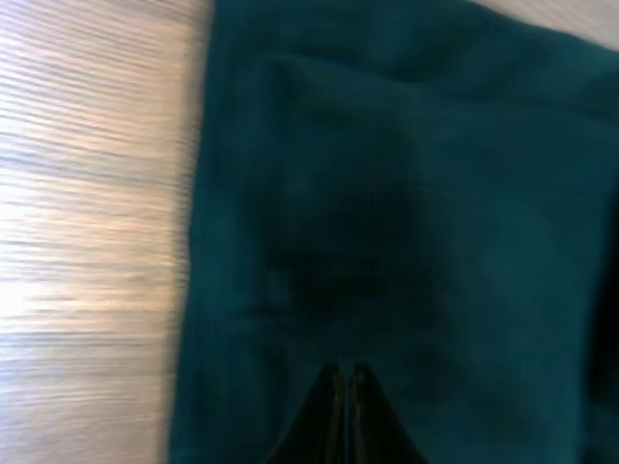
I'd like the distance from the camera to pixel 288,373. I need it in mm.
168 millimeters
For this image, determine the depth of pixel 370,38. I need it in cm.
16.6 centimeters
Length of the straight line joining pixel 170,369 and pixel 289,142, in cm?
9.5 centimeters
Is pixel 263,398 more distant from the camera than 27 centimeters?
no
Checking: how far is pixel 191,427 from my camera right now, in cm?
16.3 centimeters
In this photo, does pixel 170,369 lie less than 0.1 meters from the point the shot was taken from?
no
